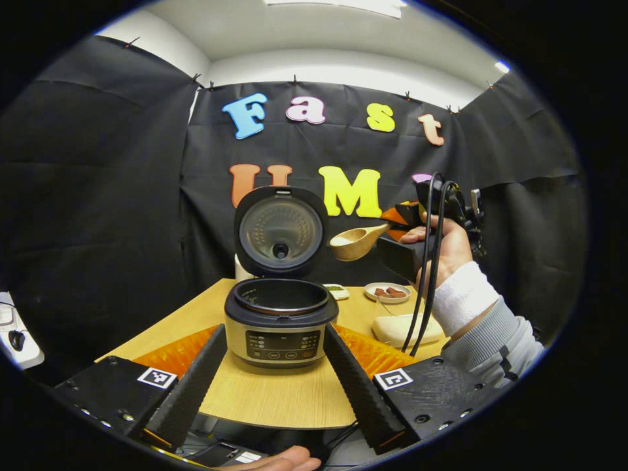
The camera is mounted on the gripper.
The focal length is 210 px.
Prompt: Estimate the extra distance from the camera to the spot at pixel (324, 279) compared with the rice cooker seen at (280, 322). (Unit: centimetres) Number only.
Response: 76.4

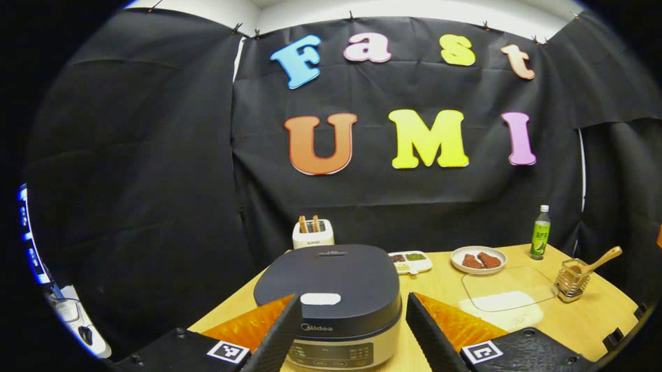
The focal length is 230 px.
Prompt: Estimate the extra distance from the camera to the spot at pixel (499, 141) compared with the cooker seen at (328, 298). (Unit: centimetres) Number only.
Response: 54.7

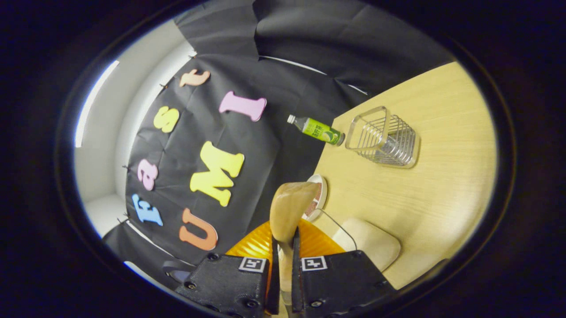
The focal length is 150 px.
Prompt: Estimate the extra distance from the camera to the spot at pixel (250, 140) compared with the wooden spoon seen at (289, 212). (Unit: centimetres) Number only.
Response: 68.2

